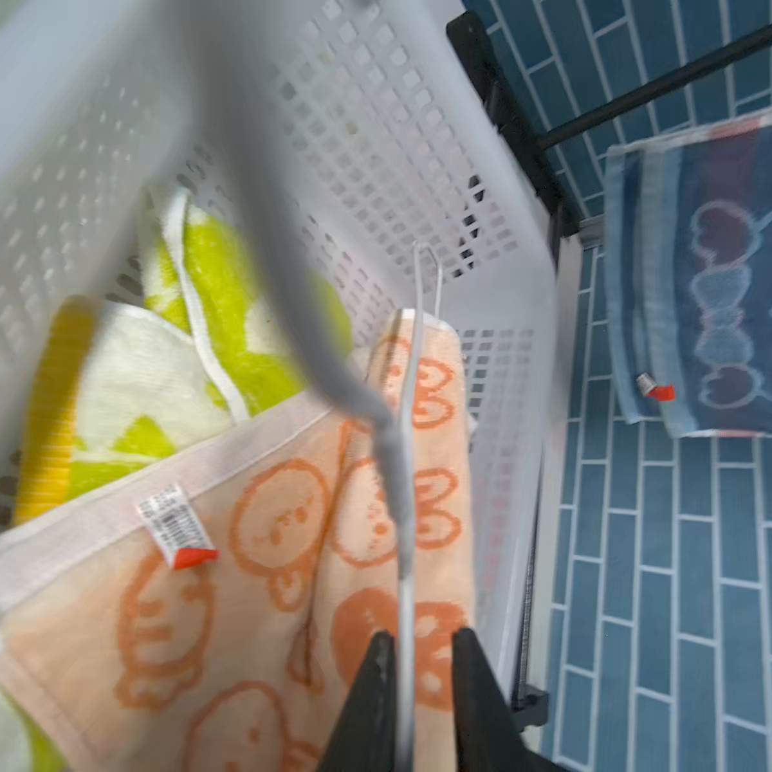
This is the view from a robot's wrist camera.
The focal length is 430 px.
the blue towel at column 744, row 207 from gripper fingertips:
0.366 m.
